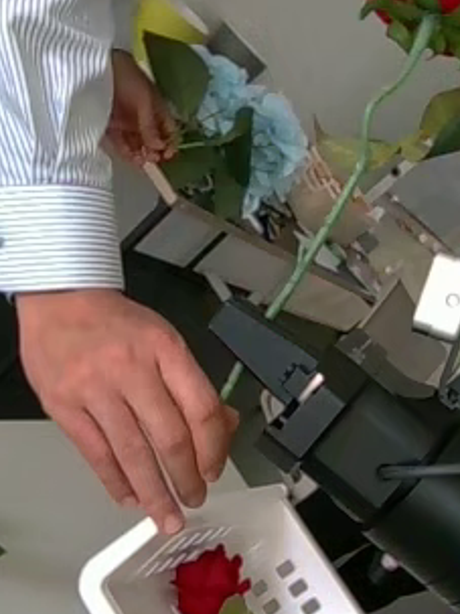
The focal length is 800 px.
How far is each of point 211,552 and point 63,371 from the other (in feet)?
1.373

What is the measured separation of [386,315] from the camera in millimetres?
2161

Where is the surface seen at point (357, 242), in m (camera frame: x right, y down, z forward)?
(0.524, -0.259, 3.272)

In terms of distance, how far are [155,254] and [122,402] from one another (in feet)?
10.598

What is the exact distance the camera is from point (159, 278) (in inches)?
140.08

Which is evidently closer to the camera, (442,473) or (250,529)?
(442,473)

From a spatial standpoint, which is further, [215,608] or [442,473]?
[215,608]

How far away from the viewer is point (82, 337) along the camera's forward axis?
17.55 inches

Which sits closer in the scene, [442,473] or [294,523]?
[442,473]

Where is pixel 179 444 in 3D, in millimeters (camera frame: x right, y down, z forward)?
(-28, 76, 435)

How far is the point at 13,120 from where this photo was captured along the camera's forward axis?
454 millimetres

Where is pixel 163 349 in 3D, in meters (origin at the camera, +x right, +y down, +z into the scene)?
(-0.036, 0.024, 0.445)

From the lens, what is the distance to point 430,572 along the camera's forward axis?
38.4 centimetres

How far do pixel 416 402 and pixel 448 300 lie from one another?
2.11 inches

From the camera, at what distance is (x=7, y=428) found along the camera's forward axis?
791 mm

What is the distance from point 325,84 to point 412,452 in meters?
2.875

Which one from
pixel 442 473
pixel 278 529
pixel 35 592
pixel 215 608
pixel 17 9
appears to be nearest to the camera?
pixel 442 473

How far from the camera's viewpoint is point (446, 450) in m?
0.378

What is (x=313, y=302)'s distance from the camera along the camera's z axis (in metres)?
4.164

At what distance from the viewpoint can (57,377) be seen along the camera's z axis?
17.42 inches

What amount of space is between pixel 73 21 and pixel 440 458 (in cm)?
31.2

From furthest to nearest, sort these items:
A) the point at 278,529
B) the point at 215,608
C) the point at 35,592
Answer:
the point at 278,529
the point at 215,608
the point at 35,592

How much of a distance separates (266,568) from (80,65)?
0.594 m
